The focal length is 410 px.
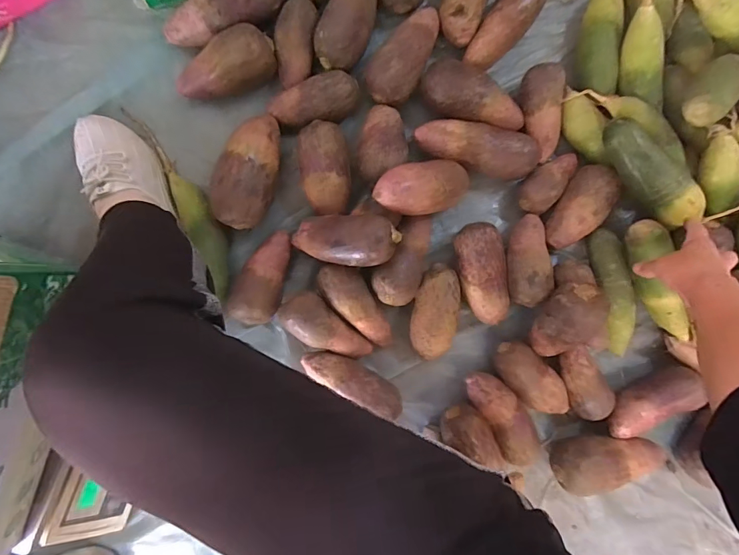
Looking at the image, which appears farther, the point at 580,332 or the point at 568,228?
the point at 568,228

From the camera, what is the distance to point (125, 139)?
1.856ft

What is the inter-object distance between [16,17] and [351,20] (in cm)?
47.9

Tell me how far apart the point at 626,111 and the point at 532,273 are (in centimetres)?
26.8

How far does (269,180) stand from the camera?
55.4 centimetres

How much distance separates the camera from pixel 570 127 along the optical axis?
2.107 ft

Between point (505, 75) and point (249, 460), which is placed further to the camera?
point (505, 75)

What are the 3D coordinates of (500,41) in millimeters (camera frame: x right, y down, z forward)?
(195, -350, 605)

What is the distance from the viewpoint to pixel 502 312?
1.956ft

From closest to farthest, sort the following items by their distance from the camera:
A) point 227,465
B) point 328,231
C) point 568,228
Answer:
point 227,465, point 328,231, point 568,228

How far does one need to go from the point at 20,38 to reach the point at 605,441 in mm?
1056

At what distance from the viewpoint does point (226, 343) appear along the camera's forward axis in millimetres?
285

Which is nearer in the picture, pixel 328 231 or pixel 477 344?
pixel 328 231

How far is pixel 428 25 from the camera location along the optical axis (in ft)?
1.96

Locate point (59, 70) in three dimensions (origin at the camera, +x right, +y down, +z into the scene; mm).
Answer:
(-471, -314, 617)

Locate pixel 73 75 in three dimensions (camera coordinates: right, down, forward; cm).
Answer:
(-45.8, -31.2, 63.0)

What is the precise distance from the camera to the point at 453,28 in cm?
60.7

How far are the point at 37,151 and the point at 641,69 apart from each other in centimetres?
88.6

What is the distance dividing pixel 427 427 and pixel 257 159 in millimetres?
474

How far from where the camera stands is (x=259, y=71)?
57.3 centimetres

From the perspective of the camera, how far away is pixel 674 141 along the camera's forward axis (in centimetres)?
58.5

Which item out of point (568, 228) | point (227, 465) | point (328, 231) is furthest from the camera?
point (568, 228)

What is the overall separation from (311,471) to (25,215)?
22.59 inches
